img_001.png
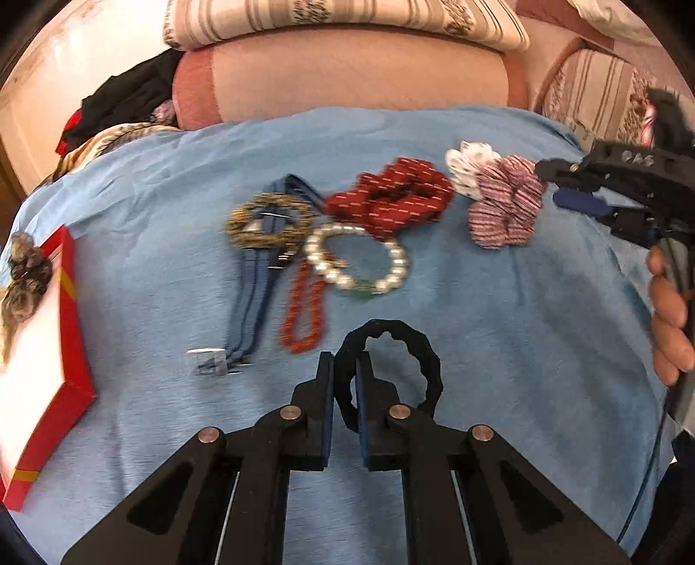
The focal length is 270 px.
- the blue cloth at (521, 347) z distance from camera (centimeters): 14.6
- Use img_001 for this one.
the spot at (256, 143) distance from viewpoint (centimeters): 29.2
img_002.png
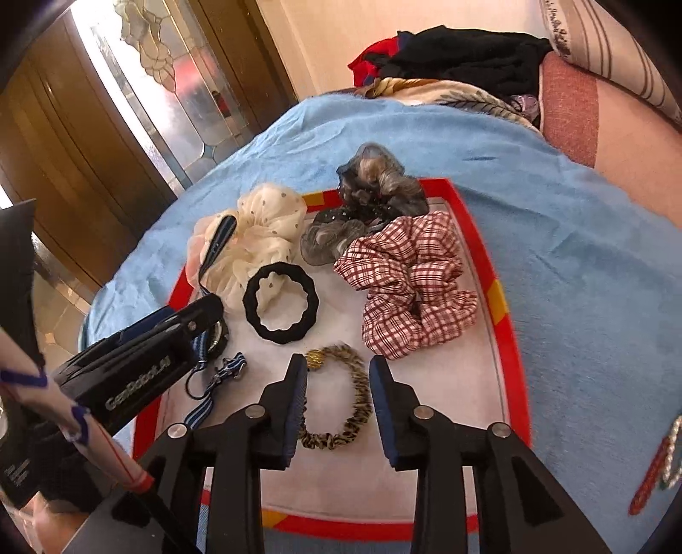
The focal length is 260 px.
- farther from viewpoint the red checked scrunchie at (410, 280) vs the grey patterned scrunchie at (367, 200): grey patterned scrunchie
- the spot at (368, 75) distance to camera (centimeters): 46.5
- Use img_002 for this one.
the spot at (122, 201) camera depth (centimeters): 54.8
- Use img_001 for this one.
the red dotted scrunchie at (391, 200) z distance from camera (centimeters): 17.7
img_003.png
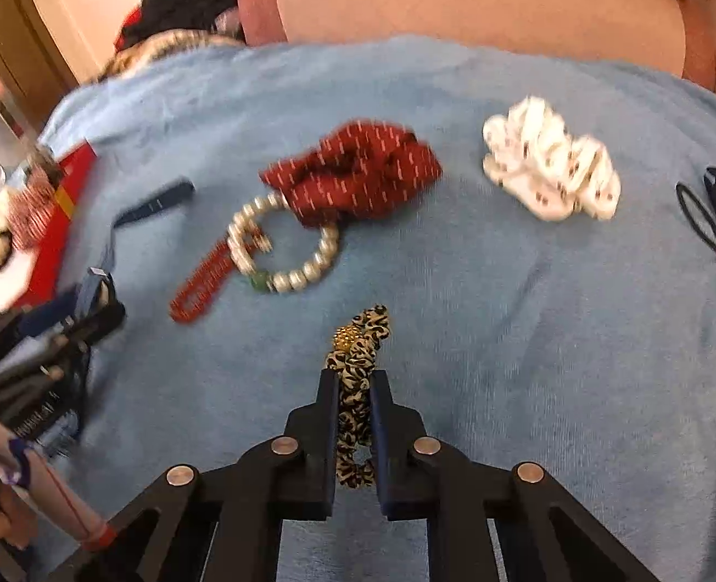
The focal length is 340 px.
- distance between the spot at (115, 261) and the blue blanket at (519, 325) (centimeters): 27.4
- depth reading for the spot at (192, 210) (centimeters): 22.0
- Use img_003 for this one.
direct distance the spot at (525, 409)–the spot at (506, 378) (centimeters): 1.7
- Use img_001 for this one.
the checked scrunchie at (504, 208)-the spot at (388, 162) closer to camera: checked scrunchie at (504, 208)
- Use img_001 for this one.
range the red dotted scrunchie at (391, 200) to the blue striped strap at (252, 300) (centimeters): 11.5
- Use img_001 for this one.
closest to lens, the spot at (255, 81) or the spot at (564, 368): spot at (564, 368)
